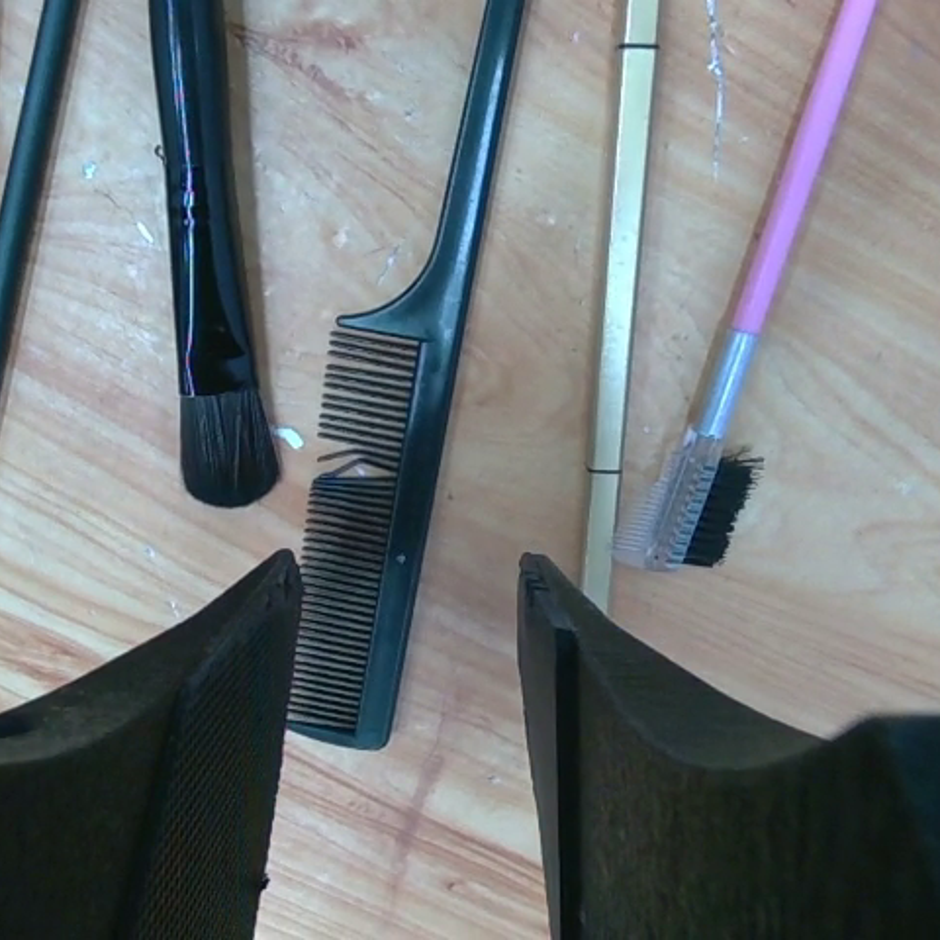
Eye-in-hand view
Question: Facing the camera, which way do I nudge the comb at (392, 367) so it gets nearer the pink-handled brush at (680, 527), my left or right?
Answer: left

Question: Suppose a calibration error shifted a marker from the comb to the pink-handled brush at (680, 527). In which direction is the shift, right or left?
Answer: right

